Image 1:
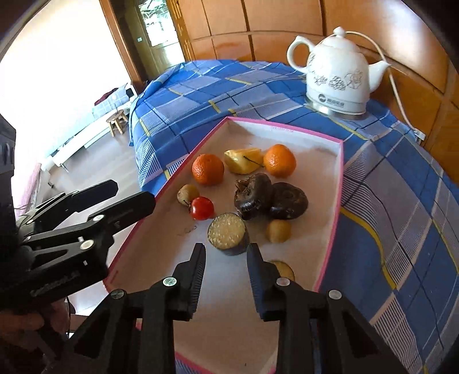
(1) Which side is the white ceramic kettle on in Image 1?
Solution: right
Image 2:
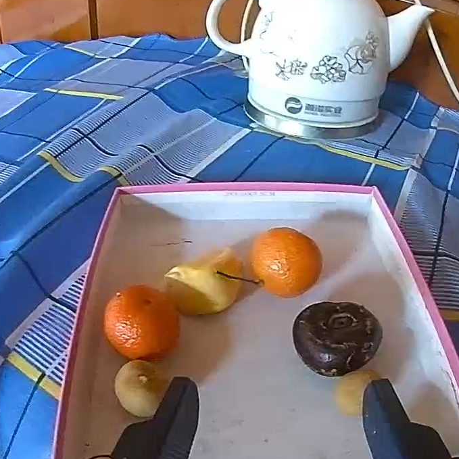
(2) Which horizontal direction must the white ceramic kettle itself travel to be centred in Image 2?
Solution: left
